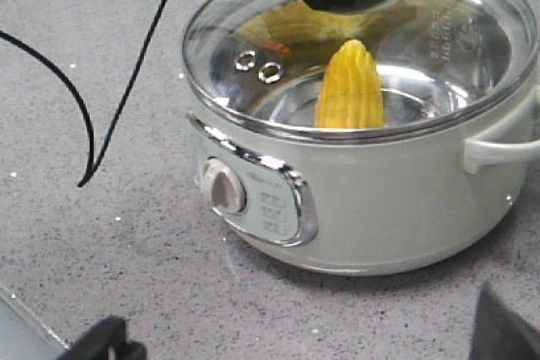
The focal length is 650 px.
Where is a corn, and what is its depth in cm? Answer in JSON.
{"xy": [351, 91], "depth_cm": 46.4}
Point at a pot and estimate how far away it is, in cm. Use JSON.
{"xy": [392, 197], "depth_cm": 38.1}
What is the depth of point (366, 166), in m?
0.365
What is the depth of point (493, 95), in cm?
37.1
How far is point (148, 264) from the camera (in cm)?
48.8
